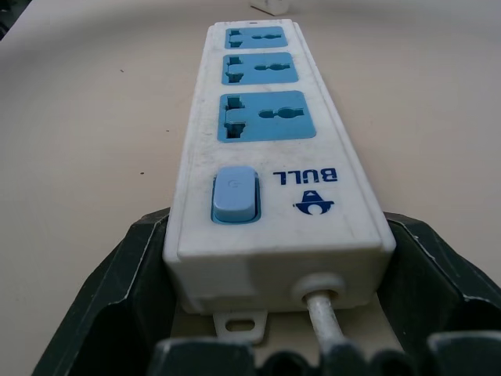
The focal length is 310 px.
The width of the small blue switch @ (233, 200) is 0.011m.
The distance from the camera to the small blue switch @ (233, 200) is 0.077m.
